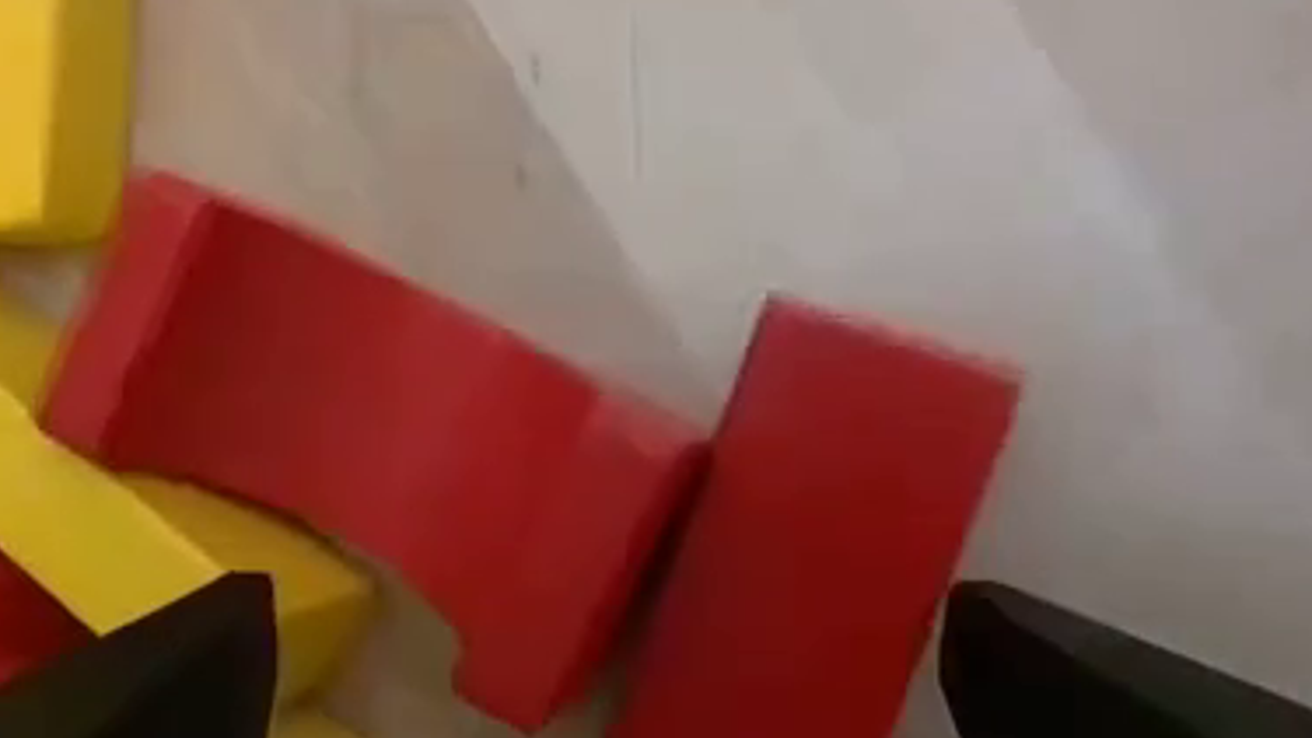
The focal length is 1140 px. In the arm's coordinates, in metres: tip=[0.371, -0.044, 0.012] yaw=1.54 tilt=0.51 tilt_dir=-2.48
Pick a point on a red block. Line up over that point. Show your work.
Red block: pixel (869, 417)
Spot straight below the gripper: (625, 616)
Error right in the picture ≈ 0.022 m
Error up in the picture ≈ 0.019 m
Picture right, in the arm's axes = (cos(yaw), sin(yaw)) = (cos(1.54), sin(1.54)) = (0.031, 1.000)
Picture up, in the arm's axes = (-sin(yaw), cos(yaw)) = (-1.000, 0.031)
Move = error right × picture right + error up × picture up = 0.022 × (0.031, 1.000) + 0.019 × (-1.000, 0.031) = (-0.018, 0.023) m
Target = tip + move = (0.371, -0.044) + (-0.018, 0.023) = (0.353, -0.021) m
Length of the move = √((-0.018)² + 0.023²) = 0.029 m
Already lined up (within 0.02 m)? 0.029 ≥ 0.02, so no
